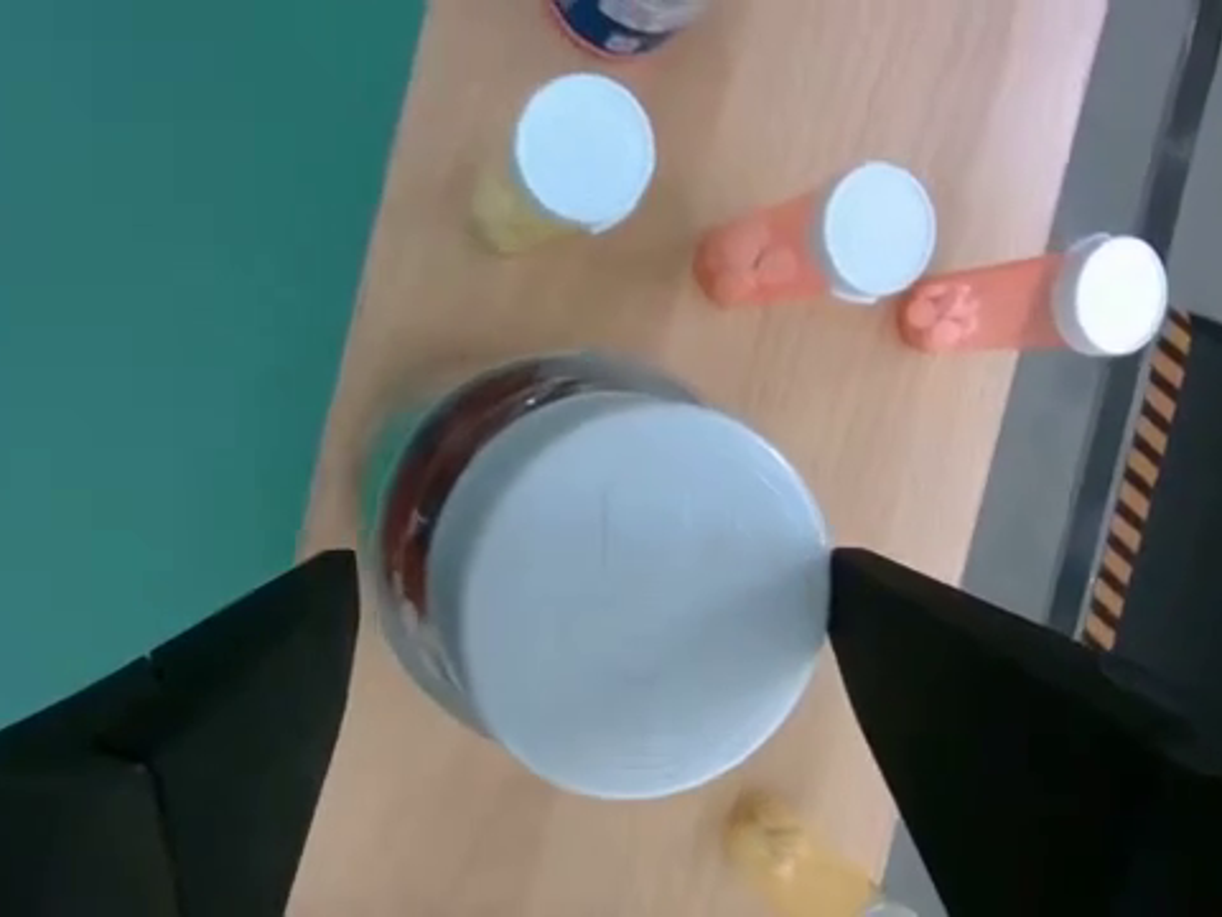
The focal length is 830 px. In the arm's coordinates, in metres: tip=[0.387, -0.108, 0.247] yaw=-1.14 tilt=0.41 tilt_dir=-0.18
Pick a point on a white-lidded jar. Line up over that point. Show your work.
White-lidded jar: pixel (604, 589)
Going straight down, the gripper lands at: (615, 593)
Gap right in the picture ≈ -0.007 m
Gap up in the picture ≈ 0.004 m
Picture right, in the arm's axes = (cos(yaw), sin(yaw)) = (cos(-1.14), sin(-1.14)) = (0.418, -0.909)
Picture up, in the arm's axes = (-sin(yaw), cos(yaw)) = (0.909, 0.418)
Move = gap right · picture right + gap up · picture up = -0.007 · (0.418, -0.909) + 0.004 · (0.909, 0.418) = (0.001, 0.008) m
New position = tip + move = (0.387, -0.108) + (0.001, 0.008) = (0.388, -0.100) m
Distance to move = √(0.001² + 0.008²) = 0.008 m
Lined up to begin with (within 0.02 m)? 0.008 < 0.02, so yes
